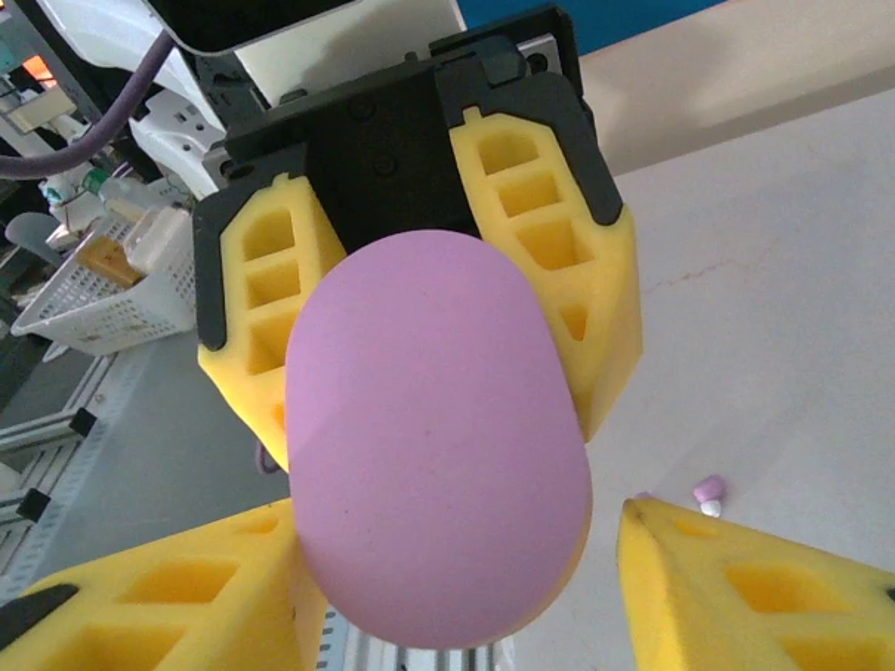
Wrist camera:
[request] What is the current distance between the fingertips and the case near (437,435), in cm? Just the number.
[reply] 2.7
